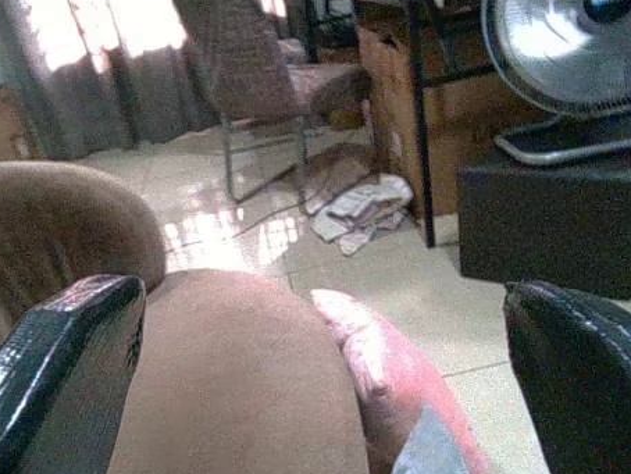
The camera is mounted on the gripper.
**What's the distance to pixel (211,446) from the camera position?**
The camera is 60.8 centimeters from pixel (211,446).

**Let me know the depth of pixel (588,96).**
Around 119.9 centimeters.

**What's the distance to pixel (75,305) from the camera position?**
Pixel (75,305) sits about 8.0 centimeters away.

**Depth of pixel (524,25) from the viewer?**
Somewhere near 117.3 centimeters.

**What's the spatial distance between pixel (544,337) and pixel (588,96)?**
That's roughly 126.0 centimeters.

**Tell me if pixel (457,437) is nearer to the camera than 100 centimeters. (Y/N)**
Y

